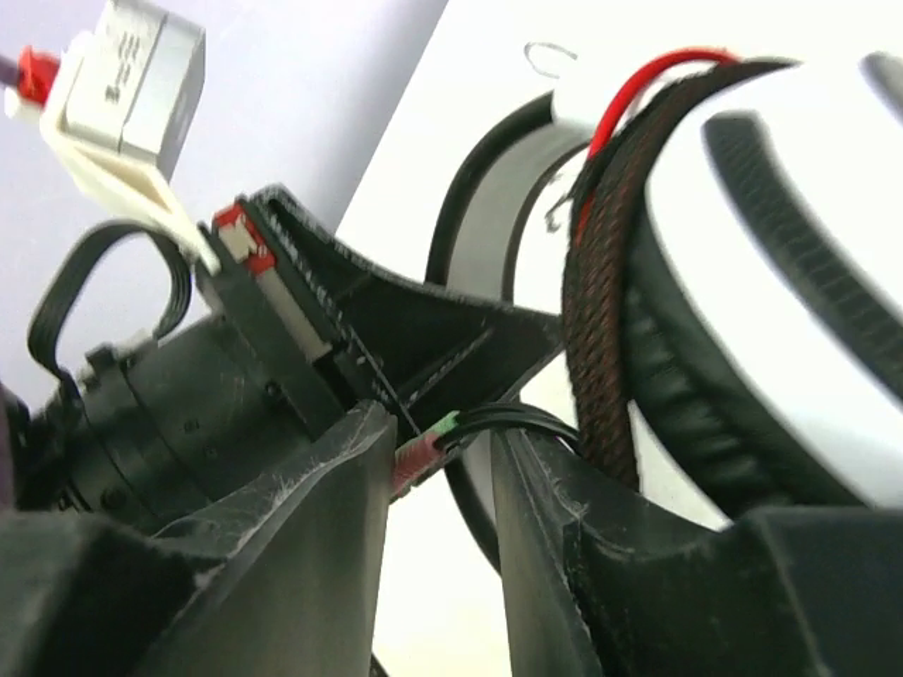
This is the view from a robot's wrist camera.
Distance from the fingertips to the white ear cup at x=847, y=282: 90mm.
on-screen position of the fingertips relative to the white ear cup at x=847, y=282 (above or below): Below.
